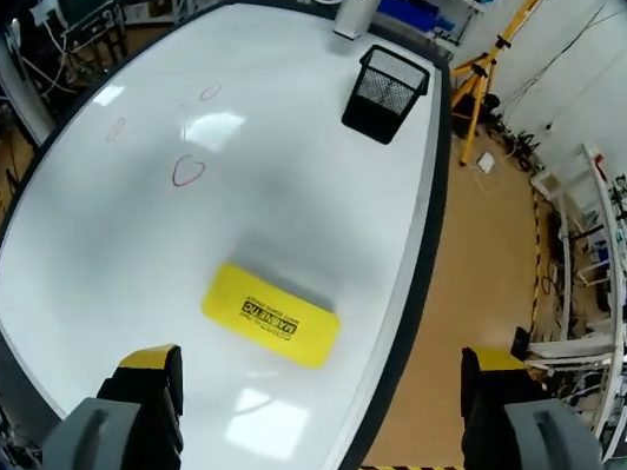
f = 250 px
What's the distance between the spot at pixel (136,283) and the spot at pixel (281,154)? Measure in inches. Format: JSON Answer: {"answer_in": 8.2}
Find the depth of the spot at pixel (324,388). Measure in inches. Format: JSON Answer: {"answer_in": 7.6}
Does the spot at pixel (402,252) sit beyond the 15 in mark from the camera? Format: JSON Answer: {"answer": false}
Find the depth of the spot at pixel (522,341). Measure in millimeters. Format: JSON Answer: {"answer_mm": 1059}
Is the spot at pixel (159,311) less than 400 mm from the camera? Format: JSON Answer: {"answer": true}
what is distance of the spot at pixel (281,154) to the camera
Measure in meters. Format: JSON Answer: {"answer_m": 0.269}
